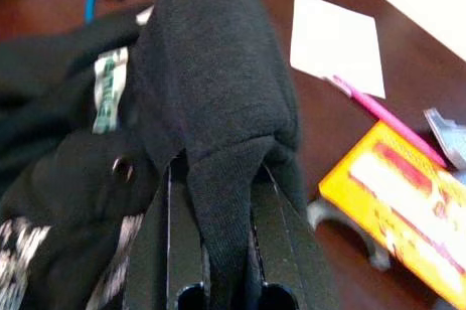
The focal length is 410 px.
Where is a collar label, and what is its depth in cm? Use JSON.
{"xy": [105, 90], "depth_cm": 26.1}
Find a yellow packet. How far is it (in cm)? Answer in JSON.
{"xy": [414, 211], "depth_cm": 27.9}
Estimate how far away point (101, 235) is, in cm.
14.3
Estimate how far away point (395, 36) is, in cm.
45.9
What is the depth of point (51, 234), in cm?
14.5
